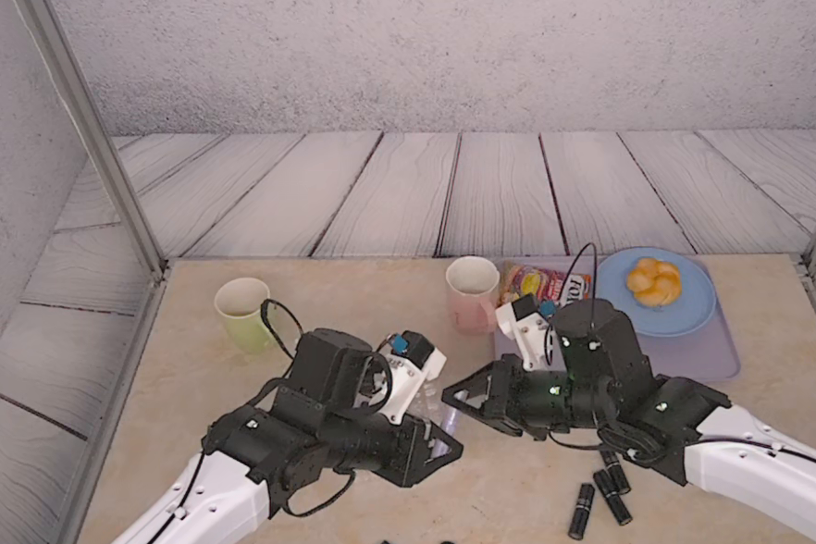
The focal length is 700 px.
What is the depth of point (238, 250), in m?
1.262
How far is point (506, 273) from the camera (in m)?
1.187
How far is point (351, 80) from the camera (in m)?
1.017
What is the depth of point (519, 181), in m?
1.149
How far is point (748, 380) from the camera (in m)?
1.069
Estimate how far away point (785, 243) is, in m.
1.256
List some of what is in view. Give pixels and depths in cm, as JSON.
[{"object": "pink mug", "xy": [470, 281], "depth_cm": 107.2}, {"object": "bread roll", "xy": [654, 283], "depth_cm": 115.0}]
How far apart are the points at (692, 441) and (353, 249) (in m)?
0.820
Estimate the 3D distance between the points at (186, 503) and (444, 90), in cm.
72.0
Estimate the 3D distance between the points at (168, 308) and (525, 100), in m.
0.678
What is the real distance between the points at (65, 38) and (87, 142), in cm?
15.3
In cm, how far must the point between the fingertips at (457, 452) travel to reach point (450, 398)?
6.4
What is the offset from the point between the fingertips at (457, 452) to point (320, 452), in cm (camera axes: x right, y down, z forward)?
-11.9, -3.3, -16.5
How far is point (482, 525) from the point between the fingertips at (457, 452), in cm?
21.1
